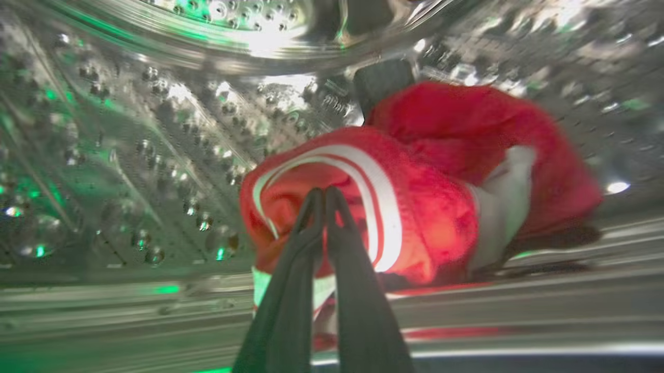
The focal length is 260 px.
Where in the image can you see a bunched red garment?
(441,207)

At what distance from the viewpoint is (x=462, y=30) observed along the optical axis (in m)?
0.282

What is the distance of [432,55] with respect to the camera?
297mm

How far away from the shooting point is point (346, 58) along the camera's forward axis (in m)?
0.307

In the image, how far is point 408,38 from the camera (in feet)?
0.996

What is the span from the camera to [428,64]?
0.969 ft

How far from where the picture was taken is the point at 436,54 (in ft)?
0.969

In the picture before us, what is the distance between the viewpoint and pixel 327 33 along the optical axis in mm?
302
